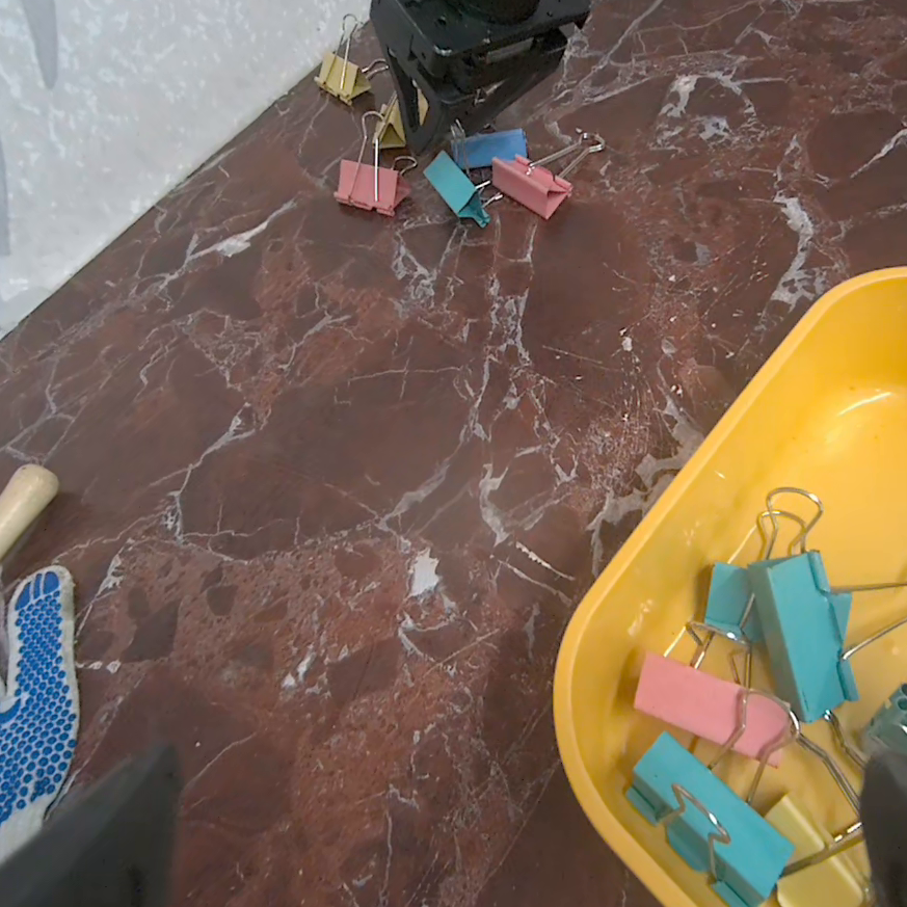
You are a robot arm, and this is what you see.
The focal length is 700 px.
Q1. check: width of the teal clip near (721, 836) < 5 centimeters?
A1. Yes.

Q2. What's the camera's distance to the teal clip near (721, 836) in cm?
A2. 21.9 centimeters.

